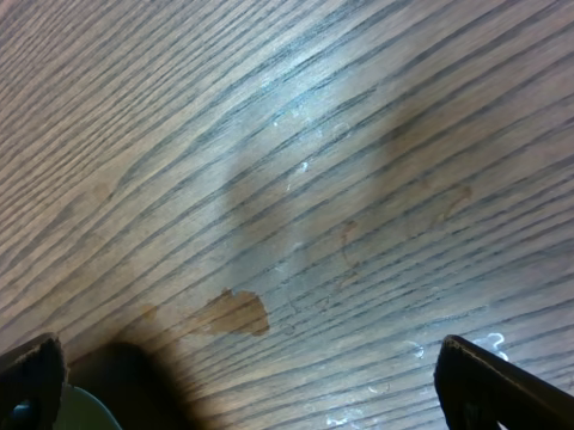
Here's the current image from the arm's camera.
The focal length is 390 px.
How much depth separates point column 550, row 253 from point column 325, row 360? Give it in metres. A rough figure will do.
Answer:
0.03 m
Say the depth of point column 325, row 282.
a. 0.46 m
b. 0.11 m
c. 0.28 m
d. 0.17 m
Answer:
d
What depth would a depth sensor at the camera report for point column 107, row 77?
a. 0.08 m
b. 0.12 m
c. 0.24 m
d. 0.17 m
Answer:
d
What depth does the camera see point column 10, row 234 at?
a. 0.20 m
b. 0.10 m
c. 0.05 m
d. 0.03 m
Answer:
a
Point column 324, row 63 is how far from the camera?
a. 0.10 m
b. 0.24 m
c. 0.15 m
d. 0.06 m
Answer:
c
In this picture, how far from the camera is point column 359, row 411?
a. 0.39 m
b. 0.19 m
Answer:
b
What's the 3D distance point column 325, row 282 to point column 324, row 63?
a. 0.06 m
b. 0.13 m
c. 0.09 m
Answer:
c
